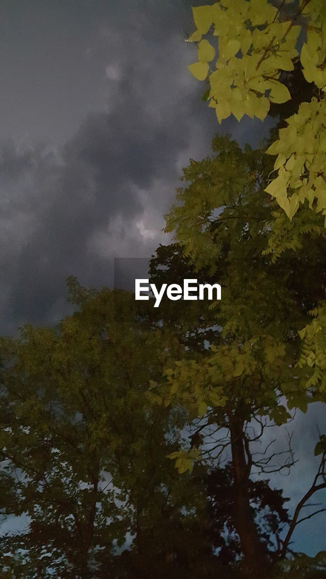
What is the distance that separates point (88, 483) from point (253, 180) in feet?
23.9

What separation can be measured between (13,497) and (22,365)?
2.85 metres

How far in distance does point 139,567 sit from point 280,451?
3693mm

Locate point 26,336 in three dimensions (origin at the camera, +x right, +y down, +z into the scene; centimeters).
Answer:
(-284, 98, 906)

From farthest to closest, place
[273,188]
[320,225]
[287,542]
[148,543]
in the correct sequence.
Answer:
[148,543] → [287,542] → [320,225] → [273,188]

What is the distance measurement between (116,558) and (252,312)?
6.34 m

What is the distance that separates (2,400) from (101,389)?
7.70 ft

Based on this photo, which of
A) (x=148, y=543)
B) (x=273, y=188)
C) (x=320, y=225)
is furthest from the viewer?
(x=148, y=543)

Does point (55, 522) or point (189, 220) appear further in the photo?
point (55, 522)

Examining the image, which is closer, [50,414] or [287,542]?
[287,542]

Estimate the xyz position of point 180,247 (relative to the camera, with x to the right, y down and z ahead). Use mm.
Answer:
(414, -981, 10109)

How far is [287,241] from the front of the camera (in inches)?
191

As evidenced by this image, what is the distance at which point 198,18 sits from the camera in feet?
4.63

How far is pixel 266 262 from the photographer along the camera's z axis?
22.7 ft

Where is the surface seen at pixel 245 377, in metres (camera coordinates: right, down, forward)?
(0.93, 0.99, 4.93)

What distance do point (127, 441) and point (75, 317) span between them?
118 inches

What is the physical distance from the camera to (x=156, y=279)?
10.1 m

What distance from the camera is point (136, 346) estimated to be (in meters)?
9.59

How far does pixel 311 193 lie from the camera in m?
1.72

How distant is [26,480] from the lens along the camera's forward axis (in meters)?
9.59

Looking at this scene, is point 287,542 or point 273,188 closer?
point 273,188

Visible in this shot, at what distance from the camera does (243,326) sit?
19.3 ft

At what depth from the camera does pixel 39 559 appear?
8.65 metres
